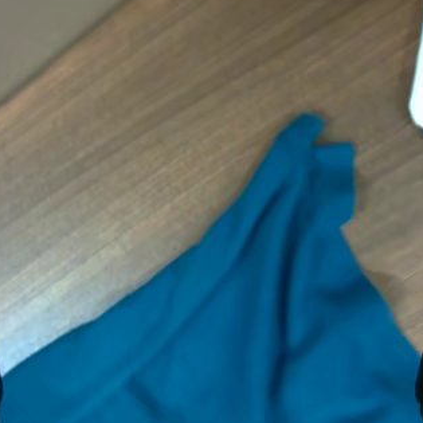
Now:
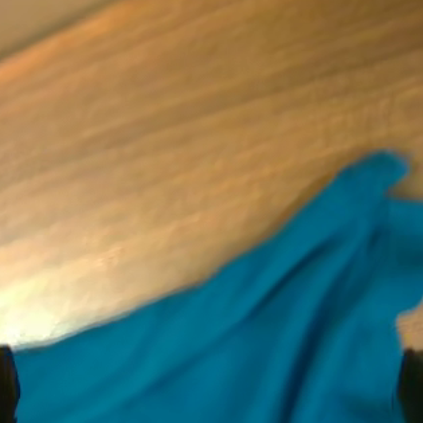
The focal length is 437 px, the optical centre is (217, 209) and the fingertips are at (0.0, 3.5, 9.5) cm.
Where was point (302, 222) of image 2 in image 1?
[259, 178]
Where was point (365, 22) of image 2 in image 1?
[269, 22]
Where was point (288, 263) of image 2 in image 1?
[257, 210]
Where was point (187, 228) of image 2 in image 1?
[178, 206]
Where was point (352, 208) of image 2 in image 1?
[291, 159]
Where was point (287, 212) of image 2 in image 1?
[247, 174]
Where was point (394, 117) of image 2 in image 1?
[305, 88]
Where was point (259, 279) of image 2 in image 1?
[240, 227]
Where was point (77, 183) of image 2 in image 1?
[83, 194]
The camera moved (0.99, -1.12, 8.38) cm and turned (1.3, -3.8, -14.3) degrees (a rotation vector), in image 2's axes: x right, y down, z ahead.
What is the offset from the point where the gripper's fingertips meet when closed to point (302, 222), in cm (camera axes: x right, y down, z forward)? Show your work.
Same point in image 1: (259, 178)
Lens distortion: small
Corrected for the turn = (259, 178) rotated by (-1.3, 3.8, 14.3) degrees = (293, 203)
Shift in y = 203 - 222 = -19 px
Pixels from centre = 203 - 209 = -6 px
Depth = (focal length * move down - pixels from centre * move ahead) / shift = (437 * (-1.12) - (-6) * 8.38) / (-19) = (-489.44 - (-50.28)) / (-19) = -439.16 / (-19) = 23.1 cm
Right of the camera = (x - centre x) * depth / focal length = (302 - 217) * 23.1 / 437 = 4.5 cm
Down from the camera = (y - centre y) * depth / focal length = (222 - 209) * 23.1 / 437 = 0.7 cm
From the fingertips = (right, down, depth) - fingertips = (4.5, 0.7, 23.1) - (0.0, 3.5, 9.5) = (4.5, -2.8, 13.6) cm
Between the fingers? no
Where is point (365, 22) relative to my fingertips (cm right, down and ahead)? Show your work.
Same point in image 1: (269, 22)
Lens distortion: small
Corrected for the turn = (269, 22) rotated by (-1.3, 3.8, 14.3) degrees = (342, 53)
Shift in y = 53 - 22 = 31 px
Pixels from centre = 53 - 209 = -156 px
Depth = (focal length * move down - pixels from centre * move ahead) / shift = (437 * (-1.12) - (-156) * 8.38) / 31 = (-489.44 - (-1307.28)) / 31 = 817.84 / 31 = 26.4 cm
Right of the camera ~ 9.1 cm
Down from the camera ~ -11.5 cm
From the fingertips = (right, down, depth) - fingertips = (9.1, -11.5, 26.4) - (0.0, 3.5, 9.5) = (9.1, -15.0, 16.9) cm
Between the fingers? no
